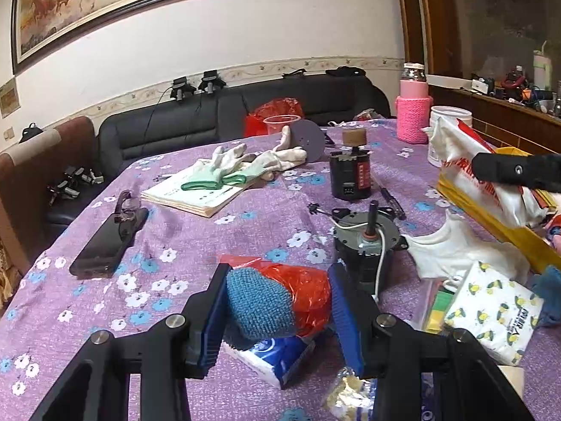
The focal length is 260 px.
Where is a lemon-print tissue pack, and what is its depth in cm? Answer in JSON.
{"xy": [477, 312], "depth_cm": 12.6}
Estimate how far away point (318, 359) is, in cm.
16.3
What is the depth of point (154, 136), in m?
1.357
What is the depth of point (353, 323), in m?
0.077
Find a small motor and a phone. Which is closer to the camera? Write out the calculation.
Small motor: at (349, 167), depth ~ 33.1 cm
Phone: at (100, 258), depth ~ 26.6 cm
Comparison: 26.6 < 33.1
Answer: phone
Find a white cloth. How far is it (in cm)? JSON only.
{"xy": [447, 258], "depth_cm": 18.8}
